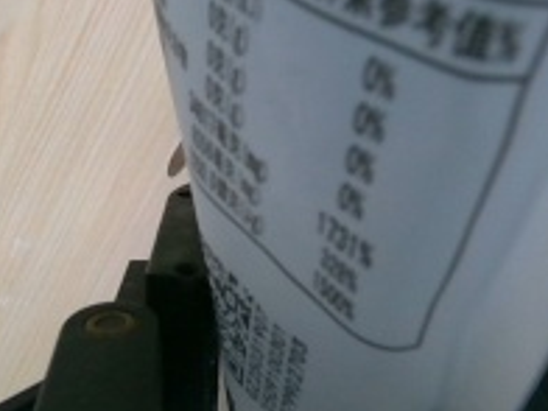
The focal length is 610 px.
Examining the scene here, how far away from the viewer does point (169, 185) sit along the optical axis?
50.8 centimetres

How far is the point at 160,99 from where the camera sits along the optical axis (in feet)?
1.305

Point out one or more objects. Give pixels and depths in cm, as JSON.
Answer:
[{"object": "printed table", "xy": [350, 135], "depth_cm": 5.3}]

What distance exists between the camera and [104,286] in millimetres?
500

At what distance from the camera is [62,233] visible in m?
0.375

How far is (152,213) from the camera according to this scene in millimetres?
508

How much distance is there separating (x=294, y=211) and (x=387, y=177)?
1.1 centimetres

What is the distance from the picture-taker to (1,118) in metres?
0.258

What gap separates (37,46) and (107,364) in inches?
8.76

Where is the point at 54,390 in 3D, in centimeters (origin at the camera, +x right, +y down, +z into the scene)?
(-2.3, 1.9, 6.2)

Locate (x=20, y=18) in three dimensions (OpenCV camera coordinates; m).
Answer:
(-0.101, -0.075, 0.235)

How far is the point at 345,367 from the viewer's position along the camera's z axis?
0.224 ft

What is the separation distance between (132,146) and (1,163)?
13.1 cm

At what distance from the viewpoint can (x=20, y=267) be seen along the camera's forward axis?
0.348 metres
